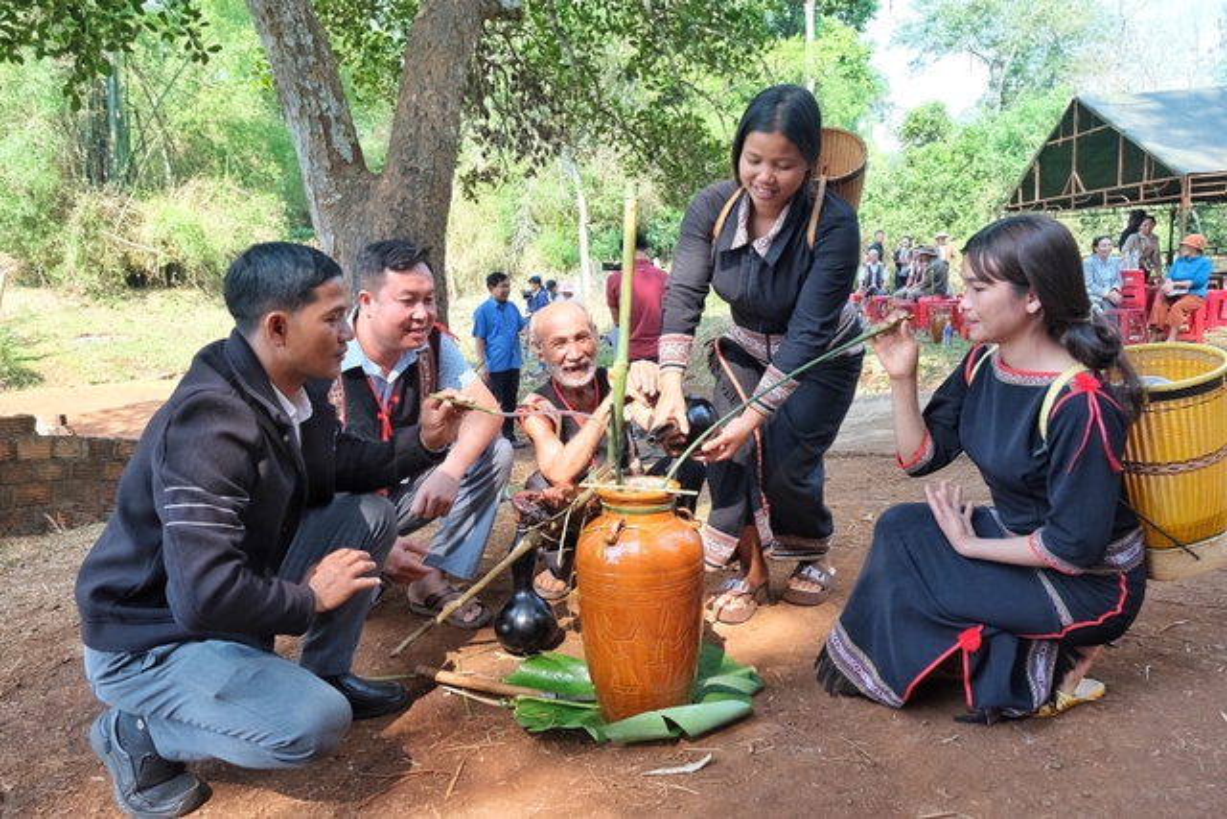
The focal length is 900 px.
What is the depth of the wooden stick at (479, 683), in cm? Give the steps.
Edges: (414, 670), (541, 696)
Physical size ≈ 36.9 cm
Size in the image = sqrt((541 - 414)^2 + (696 - 670)^2) = 130 px
Distance = focal length * physical size / size in the image = 900 * 36.9 / 130 = 255.5 cm
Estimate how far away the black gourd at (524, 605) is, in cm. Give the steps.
Edges: (511, 564), (539, 653)
Physical size ≈ 29.2 cm
Size in the image = sqrt((539 - 511)^2 + (653 - 564)^2) = 93 px
Distance = focal length * physical size / size in the image = 900 * 29.2 / 93 = 282.6 cm
